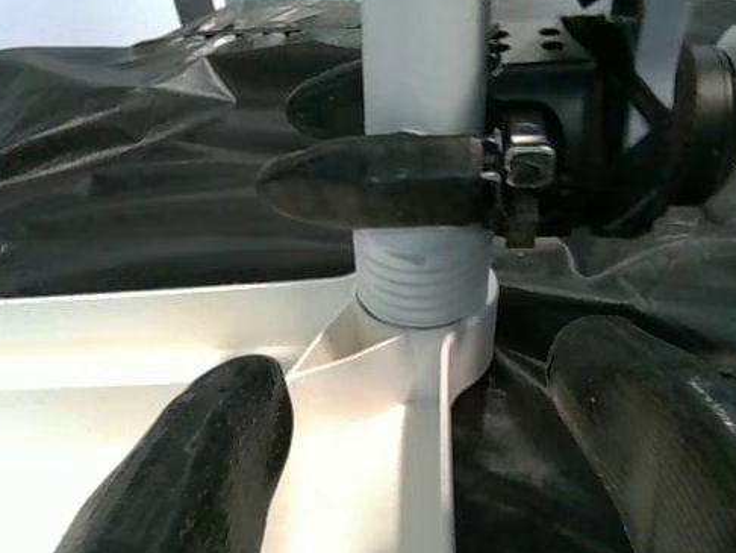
Point [715, 384] has a depth from the camera of 7cm.
The nearer to the camera, of point [532, 399] and point [505, 141], is point [505, 141].
Measured from the camera, point [252, 506] is 8cm away.
Comparing point [733, 94] with point [256, 484], the object at greater depth is point [733, 94].
Point [606, 323] has a depth from the camera of 10cm.
